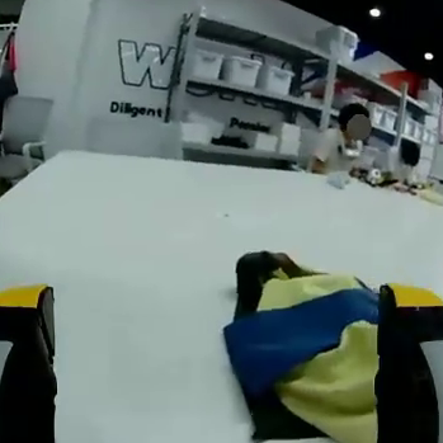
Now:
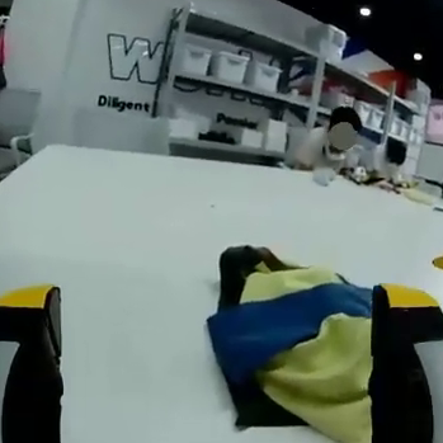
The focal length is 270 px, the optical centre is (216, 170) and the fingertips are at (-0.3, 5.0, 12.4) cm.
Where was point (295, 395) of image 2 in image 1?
[315, 406]
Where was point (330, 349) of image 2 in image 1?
[351, 359]
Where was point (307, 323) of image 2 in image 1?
[328, 331]
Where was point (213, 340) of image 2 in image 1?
[230, 350]
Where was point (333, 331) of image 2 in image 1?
[354, 340]
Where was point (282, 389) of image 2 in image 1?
[302, 400]
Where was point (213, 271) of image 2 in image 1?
[230, 278]
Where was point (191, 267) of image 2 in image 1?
[205, 274]
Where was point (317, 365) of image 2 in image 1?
[337, 376]
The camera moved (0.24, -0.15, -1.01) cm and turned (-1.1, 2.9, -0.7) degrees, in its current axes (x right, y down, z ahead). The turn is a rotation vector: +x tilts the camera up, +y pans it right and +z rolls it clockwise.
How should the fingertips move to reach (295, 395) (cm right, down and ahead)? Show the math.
In image 1: (315, 406)
Lens distortion: too large to triangulate
Depth by eye ≈ 14.3 cm
Right of the camera ≈ 5.9 cm
Down from the camera ≈ 16.9 cm
Offset = (right, down, depth) - fingertips = (5.9, 16.9, 14.3) - (-0.3, 5.0, 12.4) = (6.2, 11.9, 1.9) cm
Between the fingers? no
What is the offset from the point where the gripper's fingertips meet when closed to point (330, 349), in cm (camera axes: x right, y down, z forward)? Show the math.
In image 1: (351, 359)
Lens distortion: too large to triangulate
Depth by eye ≈ 16.3 cm
Right of the camera ≈ 8.9 cm
Down from the camera ≈ 14.0 cm
Offset = (right, down, depth) - fingertips = (8.9, 14.0, 16.3) - (-0.3, 5.0, 12.4) = (9.2, 9.0, 3.9) cm
Between the fingers? no
